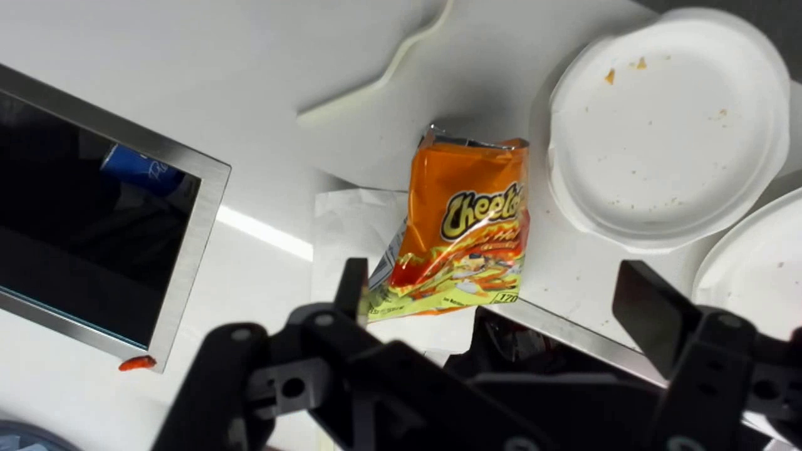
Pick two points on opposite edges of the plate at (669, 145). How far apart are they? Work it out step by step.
Real span: about 13.7 cm
Opposite edges: (631, 32), (709, 233)
Span in the image = sqrt((709 - 631)^2 + (233 - 32)^2) = 216 px
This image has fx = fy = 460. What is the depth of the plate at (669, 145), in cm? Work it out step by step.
Depth = focal length * real span / span in the image = 460 * 13.7 / 216 = 29.2 cm
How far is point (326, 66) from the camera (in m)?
0.298
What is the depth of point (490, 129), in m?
0.302
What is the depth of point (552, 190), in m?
0.297
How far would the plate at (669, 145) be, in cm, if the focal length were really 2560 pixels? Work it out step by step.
Depth = focal length * real span / span in the image = 2560 * 13.7 / 216 = 162.4 cm
